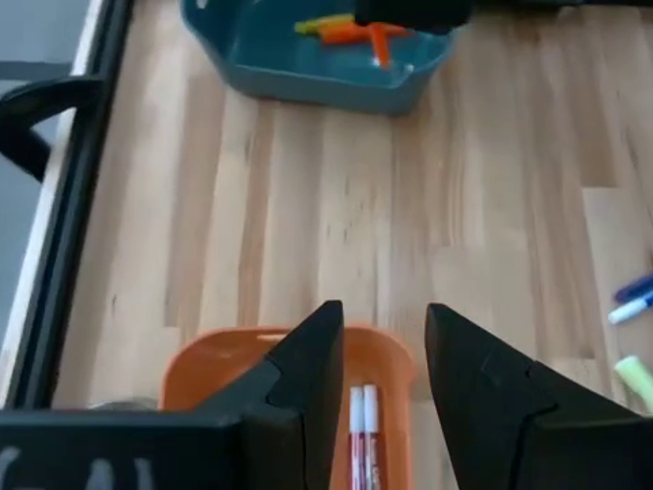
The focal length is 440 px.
Check the photo: how much farther is the spot at pixel (x=603, y=61) than the spot at pixel (x=644, y=407)? (Unit: centimetres) Round it.
Around 10 cm.

Distance of the spot at pixel (x=607, y=407) from the lens? (Unit: centimetres) Round it.
Around 6 cm.

How far into the scene is the spot at pixel (x=374, y=138), counting from the camera? (Unit: centimetres) Round it.
Around 38 cm.

Depth estimate for the spot at pixel (x=279, y=232), please. (Unit: centimetres) Round it.
Around 36 cm.

How distant is the spot at pixel (x=607, y=407) from the spot at pixel (x=374, y=138)? (Unit: centimetres) Round it.
Around 35 cm.

Give the depth of the spot at pixel (x=8, y=274) relative to the camera. (Unit: centimetres) Round it.
Around 122 cm.

How far away does the spot at pixel (x=499, y=189) sit from the point where this was shot? (Unit: centimetres) Round it.
Around 37 cm.

In the actual world, the spot at pixel (x=8, y=274) is how far from the spot at pixel (x=603, y=61)? (Unit: centimetres) Round it.
Around 141 cm.

